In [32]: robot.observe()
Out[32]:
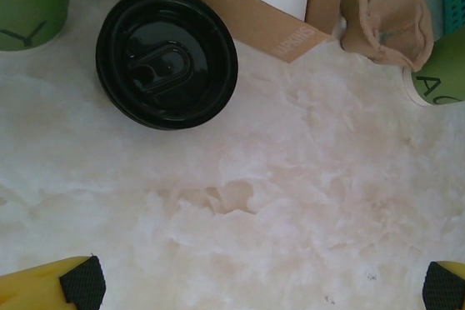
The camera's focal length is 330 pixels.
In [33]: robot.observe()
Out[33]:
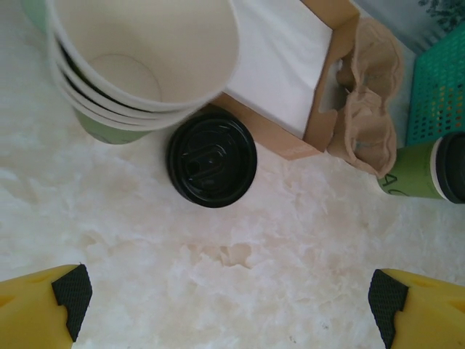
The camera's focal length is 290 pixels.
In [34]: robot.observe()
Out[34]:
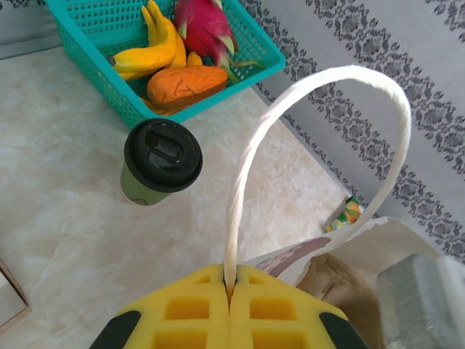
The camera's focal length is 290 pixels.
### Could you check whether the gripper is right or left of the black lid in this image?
right

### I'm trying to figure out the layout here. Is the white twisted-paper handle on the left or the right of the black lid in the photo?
right

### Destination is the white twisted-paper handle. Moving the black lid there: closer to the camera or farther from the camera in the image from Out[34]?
closer

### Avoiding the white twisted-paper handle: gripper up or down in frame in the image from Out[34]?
down

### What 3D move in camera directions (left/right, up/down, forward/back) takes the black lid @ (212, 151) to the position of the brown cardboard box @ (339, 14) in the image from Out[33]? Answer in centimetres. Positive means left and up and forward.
-16.3, +18.8, +8.9

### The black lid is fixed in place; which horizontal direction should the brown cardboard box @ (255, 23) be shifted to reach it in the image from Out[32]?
left

